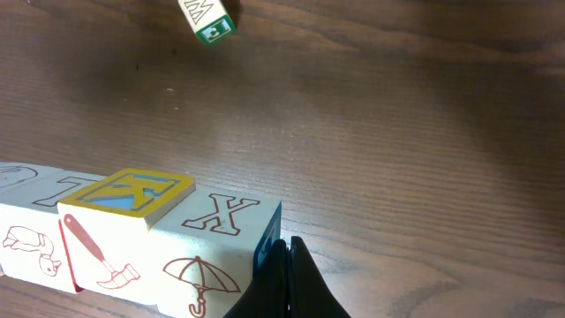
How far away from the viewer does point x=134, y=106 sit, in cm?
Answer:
25.9
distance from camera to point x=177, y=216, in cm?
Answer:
8.7
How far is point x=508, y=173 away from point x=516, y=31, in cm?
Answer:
11.3
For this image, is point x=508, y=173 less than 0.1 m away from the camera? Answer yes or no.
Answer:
No
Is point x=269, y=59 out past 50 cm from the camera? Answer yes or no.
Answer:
No
